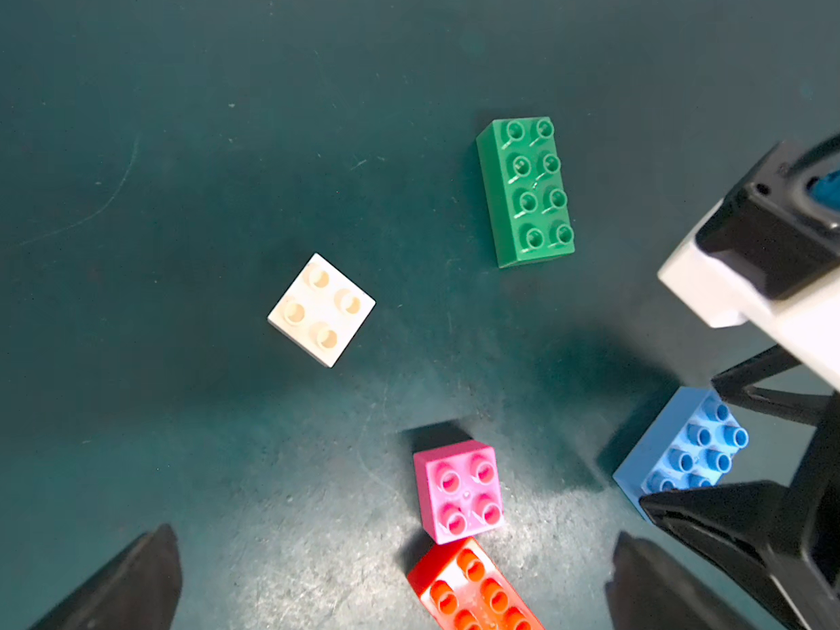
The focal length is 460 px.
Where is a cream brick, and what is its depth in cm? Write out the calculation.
Pixel: (320, 309)
Opposite edges: (297, 344), (346, 278)
Span in the image = sqrt((346 - 297)^2 + (344 - 278)^2) = 82 px
Actual span ≈ 3.2 cm
Distance = focal length * actual span / span in the image = 460 * 3.2 / 82 = 18.0 cm
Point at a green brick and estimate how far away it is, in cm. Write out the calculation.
Pixel: (527, 190)
Opposite edges: (512, 119), (538, 261)
Span in the image = sqrt((538 - 512)^2 + (261 - 119)^2) = 144 px
Actual span ≈ 6.4 cm
Distance = focal length * actual span / span in the image = 460 * 6.4 / 144 = 20.4 cm
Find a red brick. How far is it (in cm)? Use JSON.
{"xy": [485, 626], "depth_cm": 18.8}
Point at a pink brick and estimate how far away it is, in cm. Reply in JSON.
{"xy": [459, 489], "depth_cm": 18.9}
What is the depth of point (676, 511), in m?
0.192
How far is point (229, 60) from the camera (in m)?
0.201
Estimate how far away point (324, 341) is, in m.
0.182
